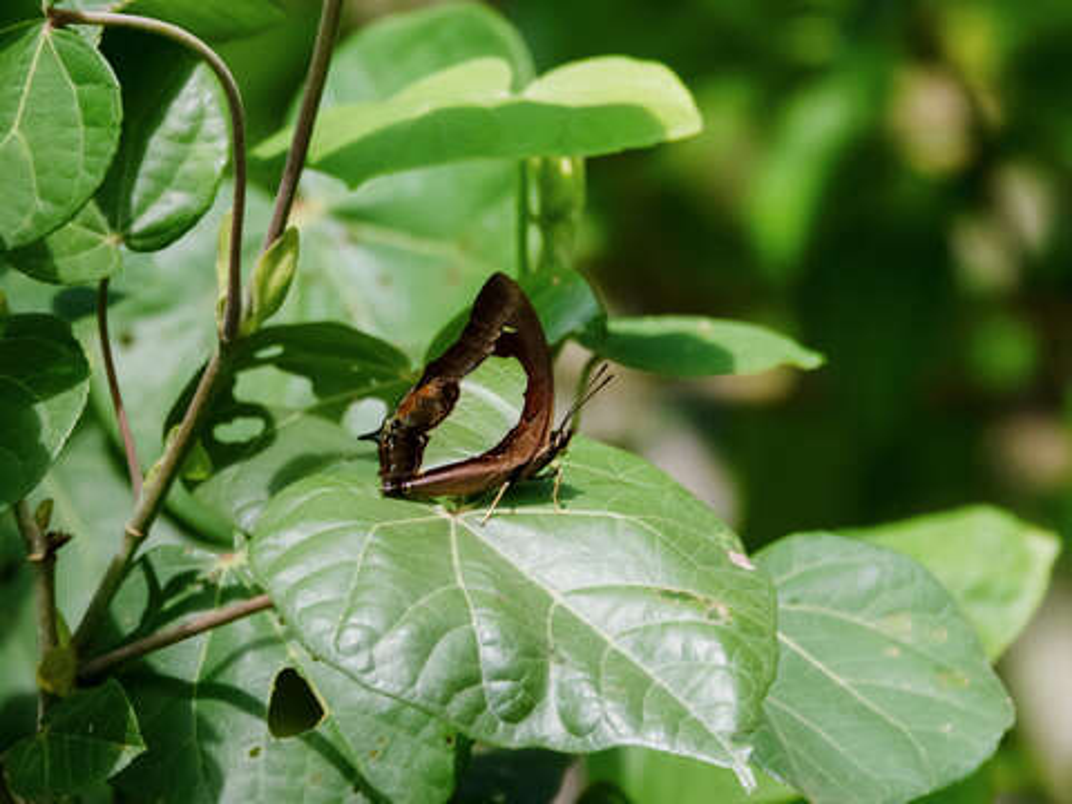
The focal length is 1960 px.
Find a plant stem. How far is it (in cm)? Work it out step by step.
Pixel: (150, 499)
Opposite edges: (79, 646), (222, 353)
Size in pixels = √((222 − 79)² + (646 − 353)²) = 326 px
Physical size ≈ 5.3 cm
Distance from the camera = focal length × physical size ÷ size in pixels = 1960 × 5.3 ÷ 326 = 31.9 cm
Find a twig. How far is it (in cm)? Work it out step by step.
Pixel: (115, 391)
Opposite edges: (101, 280), (137, 496)
Size in pixels = √((137 − 101)² + (496 − 280)²) = 219 px
Physical size ≈ 3.7 cm
Distance from the camera = focal length × physical size ÷ size in pixels = 1960 × 3.7 ÷ 219 = 33.1 cm
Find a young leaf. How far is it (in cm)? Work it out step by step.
Pixel: (532, 604)
Opposite edges: (255, 541), (769, 653)
Size in pixels = √((769 − 255)² + (653 − 541)²) = 526 px
Physical size ≈ 7.7 cm
Distance from the camera = focal length × physical size ÷ size in pixels = 1960 × 7.7 ÷ 526 = 28.7 cm
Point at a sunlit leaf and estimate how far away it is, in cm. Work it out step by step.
Pixel: (695, 347)
Opposite edges: (581, 338), (820, 356)
Size in pixels = √((820 − 581)² + (356 − 338)²) = 240 px
Physical size ≈ 4.7 cm
Distance from the camera = focal length × physical size ÷ size in pixels = 1960 × 4.7 ÷ 240 = 38.4 cm
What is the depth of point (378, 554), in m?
0.289
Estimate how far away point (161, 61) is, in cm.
32.8
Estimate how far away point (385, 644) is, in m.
0.277
